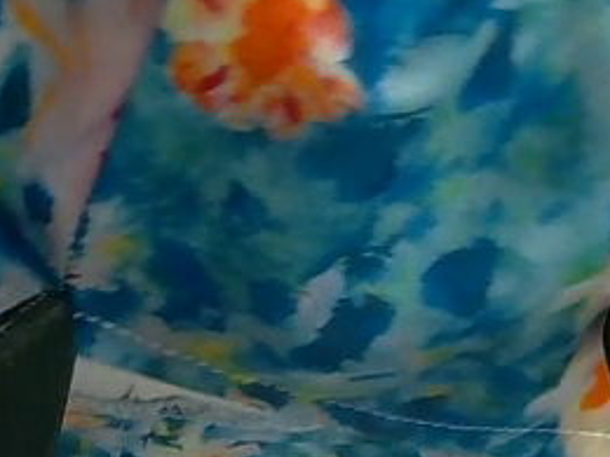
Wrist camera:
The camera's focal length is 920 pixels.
Is pixel (83, 216) more than 100 mm from where the picture was taken?
yes
In this picture, how far from the camera is pixel (268, 270)?
132 mm
Based on this photo, what's the distance between pixel (83, 216) and pixel (367, 317)?
43 mm
From the camera, how far is pixel (367, 317)?
131 mm
ok so pixel (111, 387) and pixel (505, 193), which one is further away from the camera in this shot
pixel (111, 387)
is the camera less than 200 mm away from pixel (146, 120)
yes
From where this photo was taken, how far away is pixel (50, 294)?
139 mm
